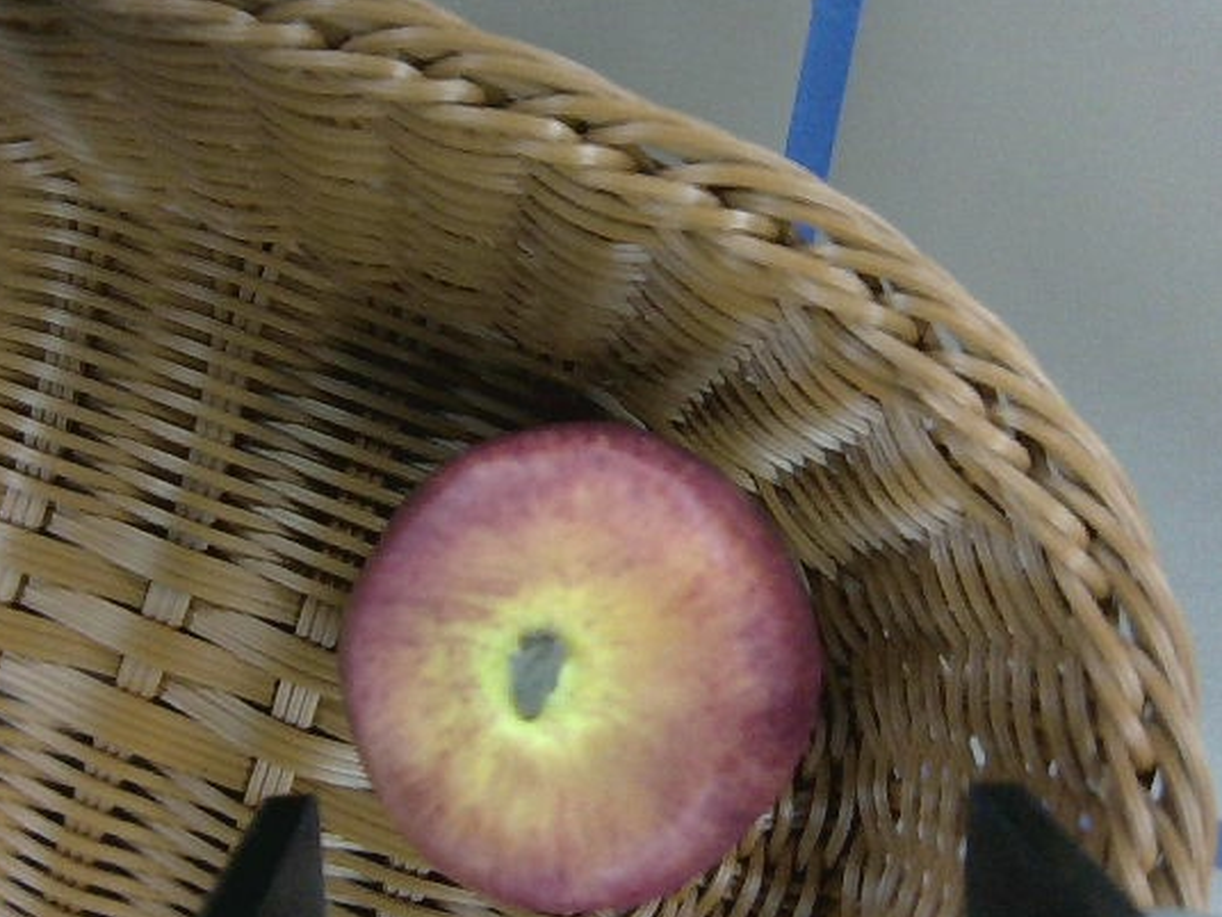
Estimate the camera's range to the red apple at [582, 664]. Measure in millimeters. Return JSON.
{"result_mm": 163}

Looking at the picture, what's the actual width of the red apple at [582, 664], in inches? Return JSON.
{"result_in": 3.0}

